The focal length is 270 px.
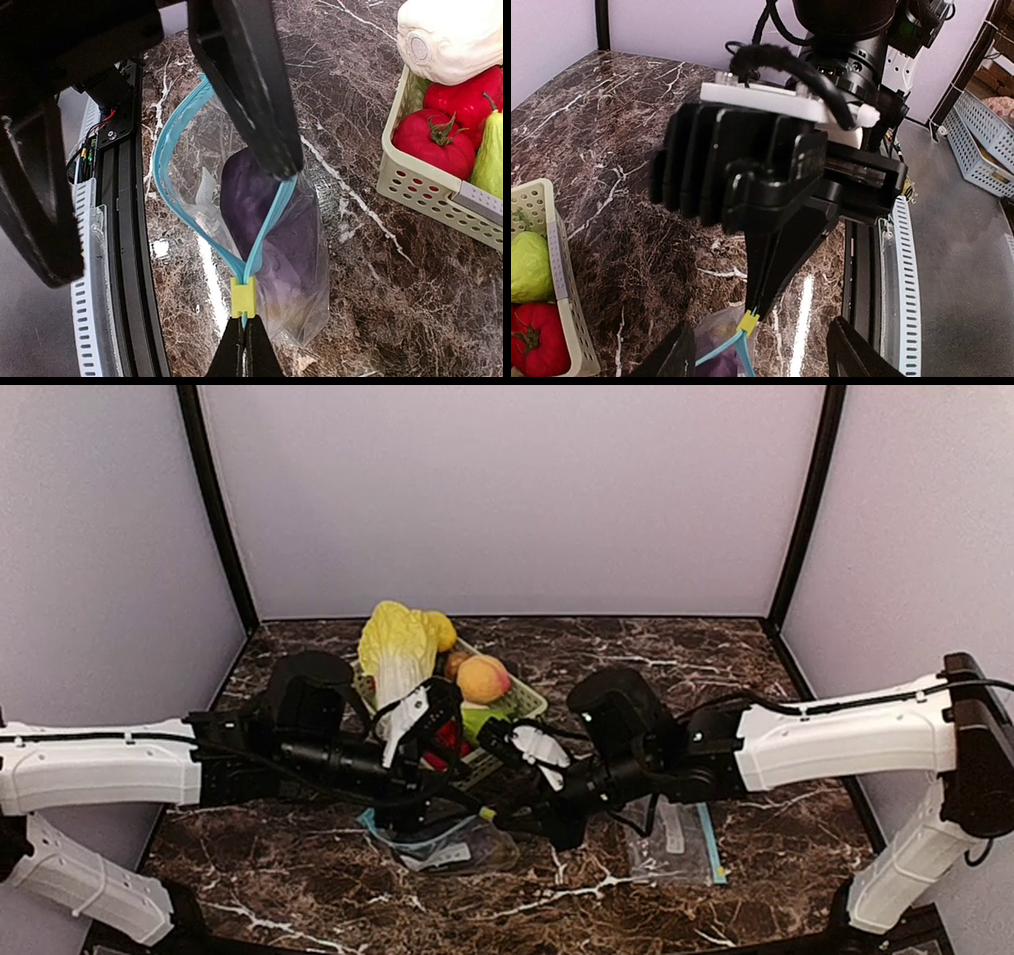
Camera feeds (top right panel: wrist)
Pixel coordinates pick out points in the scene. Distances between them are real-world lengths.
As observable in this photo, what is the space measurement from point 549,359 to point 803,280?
0.930 ft

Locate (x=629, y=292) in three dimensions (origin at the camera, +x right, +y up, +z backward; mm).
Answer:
(-139, -113, -261)

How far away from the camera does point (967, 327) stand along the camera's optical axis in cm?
28.8

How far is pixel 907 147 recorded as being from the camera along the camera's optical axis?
0.553 meters

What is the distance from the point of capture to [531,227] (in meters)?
0.251

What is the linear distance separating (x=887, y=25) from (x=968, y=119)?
67.0cm

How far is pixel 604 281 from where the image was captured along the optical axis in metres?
0.260

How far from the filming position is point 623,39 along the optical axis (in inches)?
26.30

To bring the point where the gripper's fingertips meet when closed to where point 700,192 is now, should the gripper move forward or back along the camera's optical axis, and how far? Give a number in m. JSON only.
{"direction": "back", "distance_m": 0.035}

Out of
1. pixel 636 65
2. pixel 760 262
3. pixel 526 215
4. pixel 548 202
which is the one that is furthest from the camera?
pixel 636 65

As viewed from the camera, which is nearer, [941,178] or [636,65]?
[941,178]

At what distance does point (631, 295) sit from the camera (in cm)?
25.9

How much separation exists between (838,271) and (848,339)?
10.69 inches

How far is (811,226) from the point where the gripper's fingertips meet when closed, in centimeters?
5.1

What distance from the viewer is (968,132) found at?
53.7cm

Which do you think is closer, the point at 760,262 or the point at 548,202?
the point at 760,262

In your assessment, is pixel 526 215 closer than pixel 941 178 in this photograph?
Yes

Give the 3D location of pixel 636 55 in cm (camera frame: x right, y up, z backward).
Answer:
(-31.7, 35.9, -61.1)

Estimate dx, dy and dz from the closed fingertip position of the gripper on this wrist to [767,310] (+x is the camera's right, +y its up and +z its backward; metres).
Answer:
(0.004, -0.011, -0.044)

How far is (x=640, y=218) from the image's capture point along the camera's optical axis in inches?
12.70

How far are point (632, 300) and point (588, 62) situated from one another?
0.629 m

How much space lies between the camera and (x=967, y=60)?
0.472 m

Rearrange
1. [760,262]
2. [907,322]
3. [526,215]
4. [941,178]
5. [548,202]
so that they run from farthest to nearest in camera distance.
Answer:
1. [941,178]
2. [907,322]
3. [526,215]
4. [548,202]
5. [760,262]

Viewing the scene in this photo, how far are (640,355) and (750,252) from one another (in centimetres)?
19.7

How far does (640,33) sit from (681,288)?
2.371 feet

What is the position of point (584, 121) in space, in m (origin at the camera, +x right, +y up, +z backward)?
(-0.316, 0.126, -0.418)

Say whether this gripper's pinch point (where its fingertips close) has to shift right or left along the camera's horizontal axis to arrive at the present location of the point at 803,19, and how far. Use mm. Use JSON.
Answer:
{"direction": "right", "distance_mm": 22}
